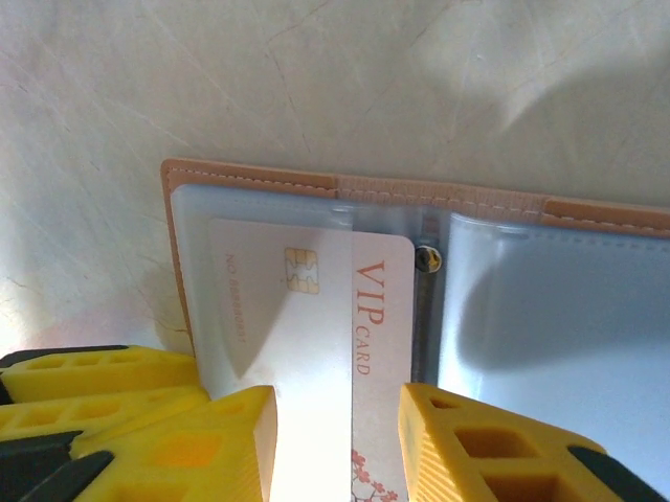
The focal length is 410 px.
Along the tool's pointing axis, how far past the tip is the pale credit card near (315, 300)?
0.9 in.

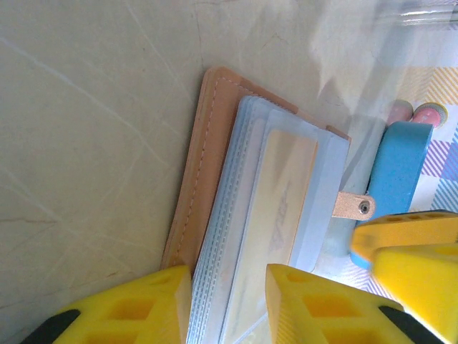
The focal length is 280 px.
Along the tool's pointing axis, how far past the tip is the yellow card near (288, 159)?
1.7 in.

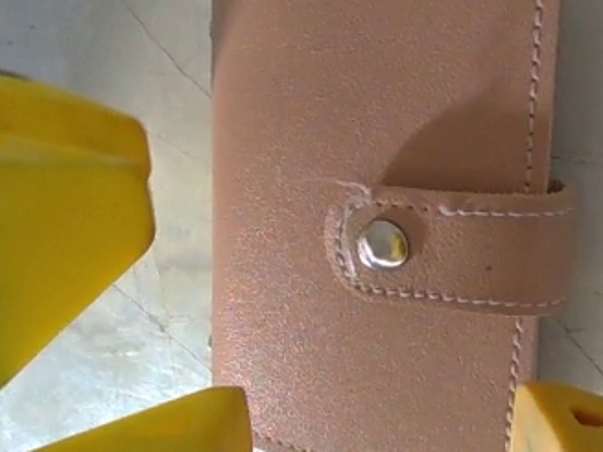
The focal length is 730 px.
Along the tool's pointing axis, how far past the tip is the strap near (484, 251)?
1.5 in.

